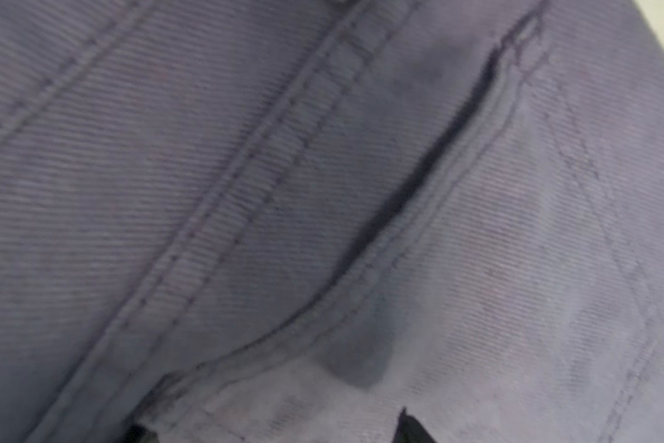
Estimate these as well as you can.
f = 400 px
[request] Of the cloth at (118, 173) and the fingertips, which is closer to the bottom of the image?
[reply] the fingertips
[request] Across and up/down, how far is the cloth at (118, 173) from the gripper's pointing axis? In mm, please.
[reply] left: 32 / up: 54
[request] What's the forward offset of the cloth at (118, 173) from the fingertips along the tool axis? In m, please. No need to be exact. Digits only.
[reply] 0.01
